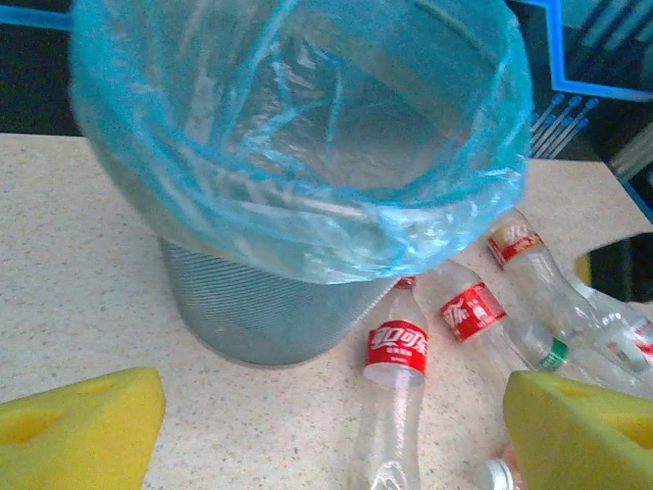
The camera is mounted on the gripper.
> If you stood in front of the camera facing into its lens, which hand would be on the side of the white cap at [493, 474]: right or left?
left
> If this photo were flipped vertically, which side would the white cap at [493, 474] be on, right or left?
right
